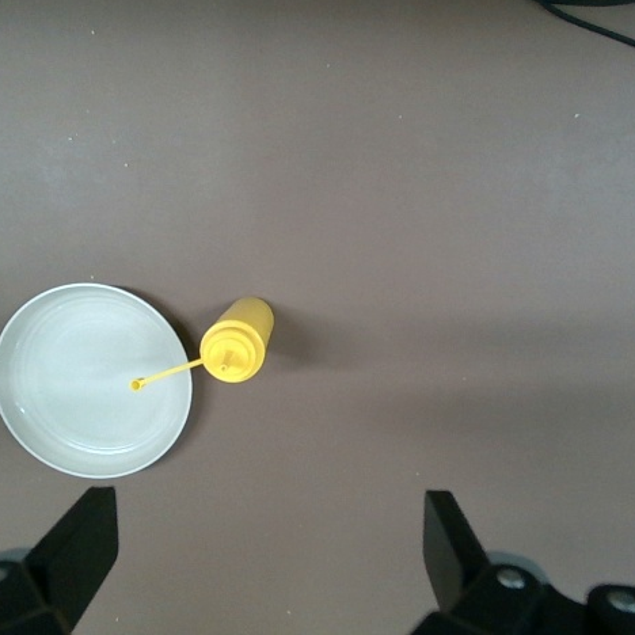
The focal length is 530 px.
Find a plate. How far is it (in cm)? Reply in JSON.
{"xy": [72, 349], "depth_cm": 52.6}
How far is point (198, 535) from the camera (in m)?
0.563
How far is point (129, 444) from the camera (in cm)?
53.5
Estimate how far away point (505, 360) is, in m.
0.529
